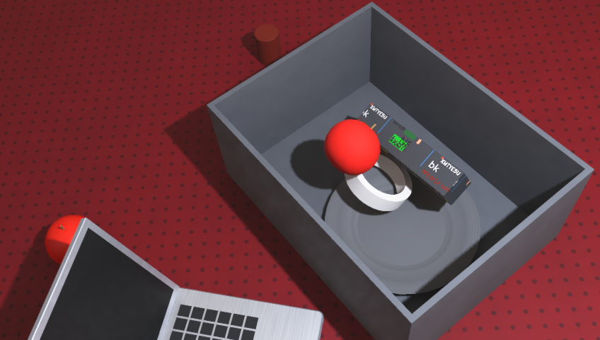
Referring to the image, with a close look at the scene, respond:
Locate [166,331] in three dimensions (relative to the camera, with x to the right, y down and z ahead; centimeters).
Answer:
(-18.0, 21.8, 85.6)

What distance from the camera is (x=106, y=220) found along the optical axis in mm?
974

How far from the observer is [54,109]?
43.63 inches

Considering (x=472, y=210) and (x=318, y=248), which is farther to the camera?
(x=472, y=210)

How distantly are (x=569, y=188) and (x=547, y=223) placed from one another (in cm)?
6.6

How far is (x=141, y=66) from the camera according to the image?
1.15 m

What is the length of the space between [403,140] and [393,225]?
0.415 ft

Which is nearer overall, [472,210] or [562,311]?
[562,311]

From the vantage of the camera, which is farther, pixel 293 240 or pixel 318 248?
pixel 293 240

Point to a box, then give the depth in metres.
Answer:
(416, 155), 0.878 metres

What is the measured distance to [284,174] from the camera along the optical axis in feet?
3.26

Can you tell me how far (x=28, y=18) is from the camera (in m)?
1.25

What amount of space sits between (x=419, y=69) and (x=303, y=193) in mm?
254

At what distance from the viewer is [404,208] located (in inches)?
36.99

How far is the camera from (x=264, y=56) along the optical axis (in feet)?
3.63

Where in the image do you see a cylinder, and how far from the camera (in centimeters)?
(267,44), 108.2 centimeters

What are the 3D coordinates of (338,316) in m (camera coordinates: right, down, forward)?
(0.052, 0.199, 0.863)

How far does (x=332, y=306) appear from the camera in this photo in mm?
871

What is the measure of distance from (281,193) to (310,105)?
251 mm

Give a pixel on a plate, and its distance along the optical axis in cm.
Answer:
[407,234], 91.6 cm
